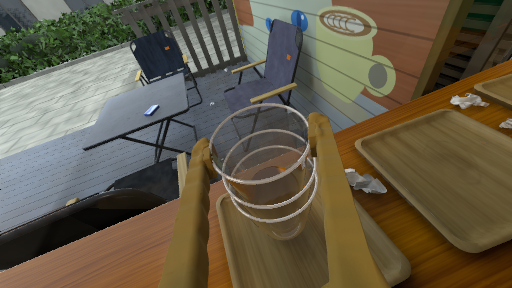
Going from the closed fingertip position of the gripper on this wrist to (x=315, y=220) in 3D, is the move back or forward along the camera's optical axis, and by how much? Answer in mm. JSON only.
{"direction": "forward", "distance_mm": 99}

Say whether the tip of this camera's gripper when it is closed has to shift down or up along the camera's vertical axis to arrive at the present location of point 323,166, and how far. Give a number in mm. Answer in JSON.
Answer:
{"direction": "down", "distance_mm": 17}

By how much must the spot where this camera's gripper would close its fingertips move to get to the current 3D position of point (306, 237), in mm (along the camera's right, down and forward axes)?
(66, 134, 86)

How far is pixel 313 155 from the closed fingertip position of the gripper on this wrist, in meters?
0.05

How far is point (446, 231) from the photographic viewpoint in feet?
0.73

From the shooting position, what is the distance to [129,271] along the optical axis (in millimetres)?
287

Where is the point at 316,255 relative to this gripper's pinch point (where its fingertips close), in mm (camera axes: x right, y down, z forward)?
(74, 148, 69)

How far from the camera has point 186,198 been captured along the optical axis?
4.03 inches

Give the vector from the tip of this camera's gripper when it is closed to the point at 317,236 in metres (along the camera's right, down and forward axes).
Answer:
(0.080, 0.131, 0.084)

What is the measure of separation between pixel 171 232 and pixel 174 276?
29.7 centimetres

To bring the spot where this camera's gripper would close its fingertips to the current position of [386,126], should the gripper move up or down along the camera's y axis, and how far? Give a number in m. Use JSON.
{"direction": "up", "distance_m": 0.029}

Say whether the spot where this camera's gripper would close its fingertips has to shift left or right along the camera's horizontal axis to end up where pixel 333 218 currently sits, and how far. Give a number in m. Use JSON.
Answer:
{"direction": "right", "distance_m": 0.024}

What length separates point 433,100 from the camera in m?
0.40

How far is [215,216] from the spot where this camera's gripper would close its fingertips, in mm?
207

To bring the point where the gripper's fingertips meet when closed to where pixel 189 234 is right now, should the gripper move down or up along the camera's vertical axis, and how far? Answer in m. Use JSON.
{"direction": "down", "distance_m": 0.043}

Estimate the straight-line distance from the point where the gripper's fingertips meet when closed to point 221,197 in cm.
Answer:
19.0

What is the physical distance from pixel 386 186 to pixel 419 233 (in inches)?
2.78

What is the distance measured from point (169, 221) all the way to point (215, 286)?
0.457 feet

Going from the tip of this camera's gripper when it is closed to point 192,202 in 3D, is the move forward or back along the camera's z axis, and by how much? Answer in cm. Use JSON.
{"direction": "back", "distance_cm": 7.5}

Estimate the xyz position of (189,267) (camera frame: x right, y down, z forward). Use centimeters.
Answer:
(-2.3, 4.2, 6.5)
